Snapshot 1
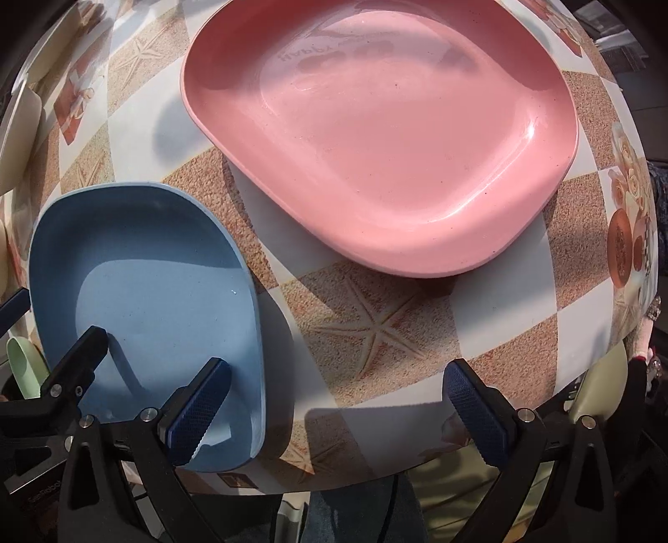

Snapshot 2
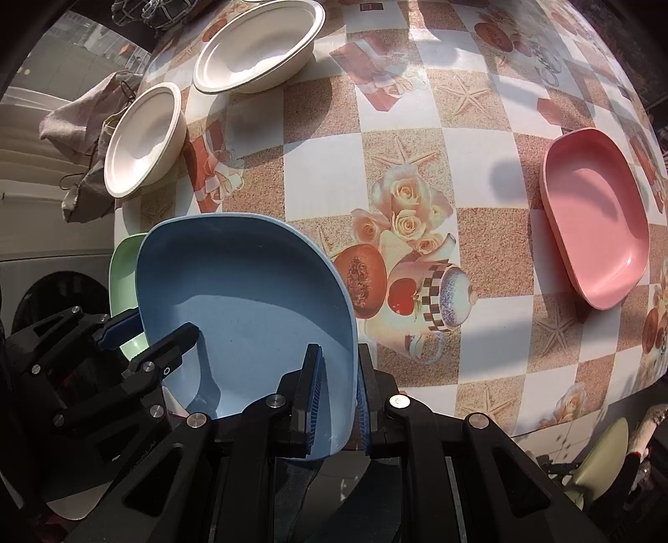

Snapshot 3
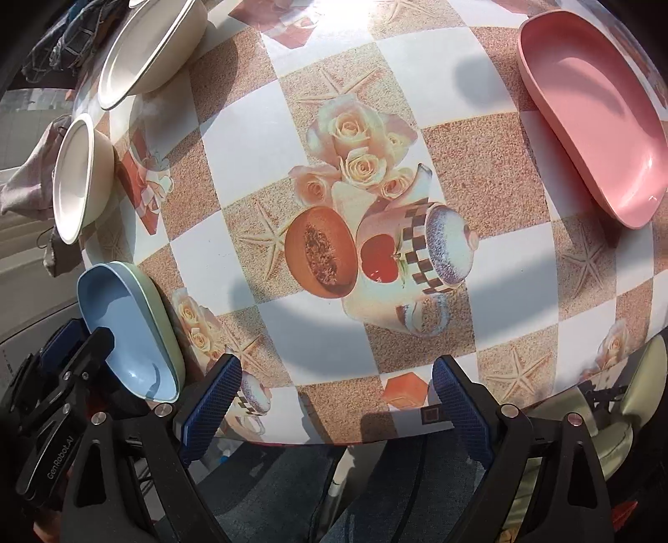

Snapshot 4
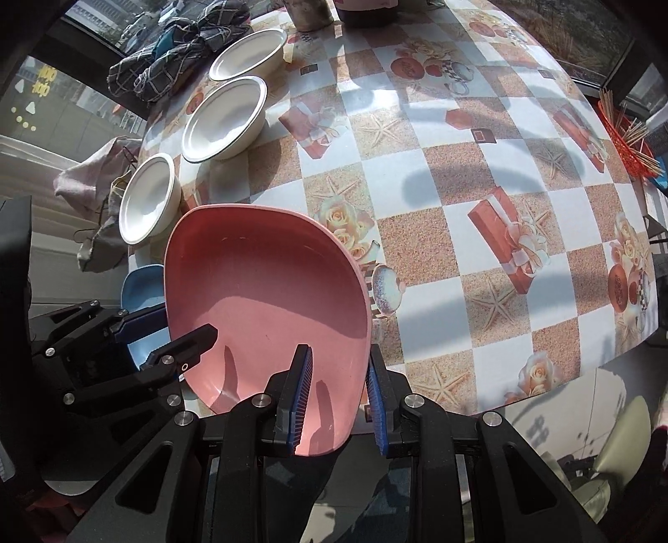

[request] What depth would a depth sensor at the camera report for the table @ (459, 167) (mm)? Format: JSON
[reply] {"answer_mm": 208}
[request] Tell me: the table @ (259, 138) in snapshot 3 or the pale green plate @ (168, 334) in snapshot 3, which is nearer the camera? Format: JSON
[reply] {"answer": "table"}
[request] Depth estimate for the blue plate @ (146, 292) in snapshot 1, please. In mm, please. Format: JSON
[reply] {"answer_mm": 102}
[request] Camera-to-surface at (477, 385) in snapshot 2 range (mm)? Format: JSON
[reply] {"answer_mm": 189}
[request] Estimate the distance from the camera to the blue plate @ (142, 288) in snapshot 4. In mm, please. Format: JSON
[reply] {"answer_mm": 272}
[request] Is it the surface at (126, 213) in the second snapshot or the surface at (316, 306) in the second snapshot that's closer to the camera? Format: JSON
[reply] {"answer": "surface at (316, 306) in the second snapshot"}
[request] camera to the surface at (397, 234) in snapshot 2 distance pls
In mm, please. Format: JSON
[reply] {"answer_mm": 193}
